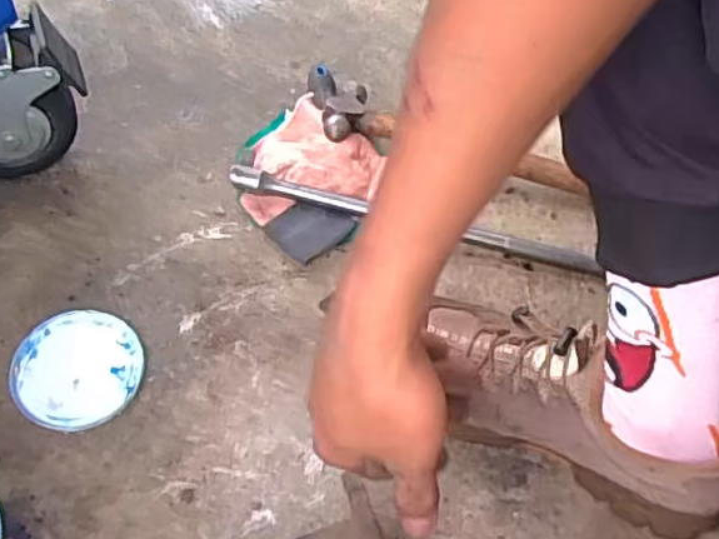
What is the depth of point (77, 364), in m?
0.61
